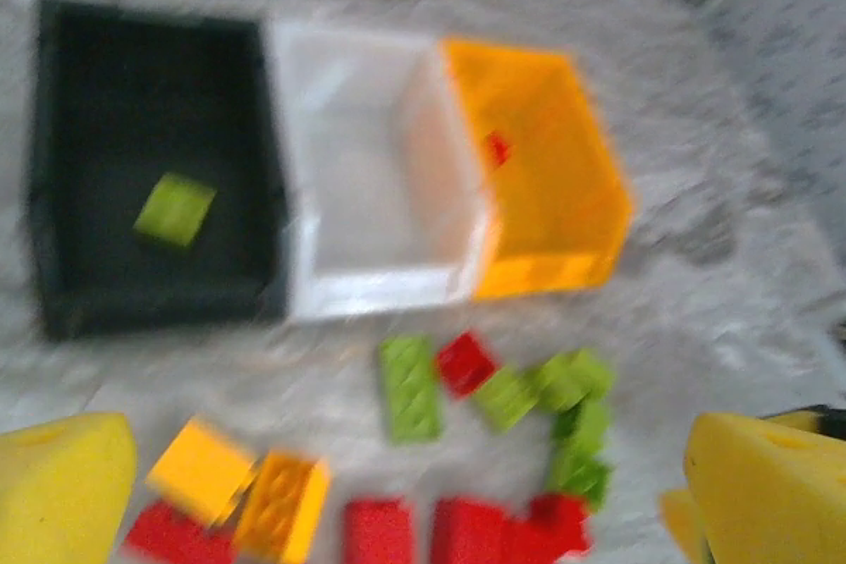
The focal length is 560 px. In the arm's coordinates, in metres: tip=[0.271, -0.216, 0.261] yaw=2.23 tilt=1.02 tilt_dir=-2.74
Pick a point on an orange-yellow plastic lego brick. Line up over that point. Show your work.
Orange-yellow plastic lego brick: at (279, 518)
Spot straight below the gripper: (238, 516)
Error right in the picture ~ 0.020 m
Error up in the picture ~ 0.000 m
Picture right, in the arm's axes = (cos(yaw), sin(yaw)) = (cos(2.23), sin(2.23)) = (-0.612, 0.790)
Picture up, in the arm's axes = (-sin(yaw), cos(yaw)) = (-0.790, -0.612)
Move = error right * picture right + error up * picture up = 0.020 * (-0.612, 0.790) + 0.000 * (-0.790, -0.612) = (-0.012, 0.016) m
New position = tip + move = (0.271, -0.216) + (-0.012, 0.016) = (0.259, -0.200) m
Length of the move = sqrt((-0.012)**2 + 0.016**2) = 0.02000 m
Lined up to begin with (within 0.02 m)? 0.02000 >= 0.02, so no
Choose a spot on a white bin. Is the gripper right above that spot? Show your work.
White bin: at (389, 193)
Spot straight below the gripper: (238, 516)
Error right in the picture ~ 0.080 m
Error up in the picture ~ 0.219 m
Picture right, in the arm's axes = (cos(yaw), sin(yaw)) = (cos(2.23), sin(2.23)) = (-0.612, 0.790)
Picture up, in the arm's axes = (-sin(yaw), cos(yaw)) = (-0.790, -0.612)
Move = error right * picture right + error up * picture up = 0.080 * (-0.612, 0.790) + 0.219 * (-0.790, -0.612) = (-0.222, -0.071) m
New position = tip + move = (0.271, -0.216) + (-0.222, -0.071) = (0.049, -0.287) m
Length of the move = sqrt((-0.222)**2 + (-0.071)**2) = 0.233 m
Lined up (within 0.02 m)? 0.233 >= 0.02, so no
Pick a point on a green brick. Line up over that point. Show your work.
Green brick: at (405, 356)
Spot straight below the gripper: (238, 516)
Error right in the picture ~ 0.091 m
Error up in the picture ~ 0.094 m
Picture right, in the arm's axes = (cos(yaw), sin(yaw)) = (cos(2.23), sin(2.23)) = (-0.612, 0.790)
Picture up, in the arm's axes = (-sin(yaw), cos(yaw)) = (-0.790, -0.612)
Move = error right * picture right + error up * picture up = 0.091 * (-0.612, 0.790) + 0.094 * (-0.790, -0.612) = (-0.130, 0.014) m
New position = tip + move = (0.271, -0.216) + (-0.130, 0.014) = (0.141, -0.202) m
Length of the move = sqrt((-0.130)**2 + 0.014**2) = 0.131 m
Lined up to begin with (within 0.02 m)? 0.131 >= 0.02, so no
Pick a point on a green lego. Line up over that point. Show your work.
Green lego: at (176, 207)
Spot straight below the gripper: (238, 516)
Error right in the picture ~ -0.060 m
Error up in the picture ~ 0.162 m
Picture right, in the arm's axes = (cos(yaw), sin(yaw)) = (cos(2.23), sin(2.23)) = (-0.612, 0.790)
Picture up, in the arm's axes = (-sin(yaw), cos(yaw)) = (-0.790, -0.612)
Move = error right * picture right + error up * picture up = -0.060 * (-0.612, 0.790) + 0.162 * (-0.790, -0.612) = (-0.091, -0.147) m
New position = tip + move = (0.271, -0.216) + (-0.091, -0.147) = (0.180, -0.363) m
Length of the move = sqrt((-0.091)**2 + (-0.147)**2) = 0.173 m
Lined up to begin with (within 0.02 m)? 0.173 >= 0.02, so no
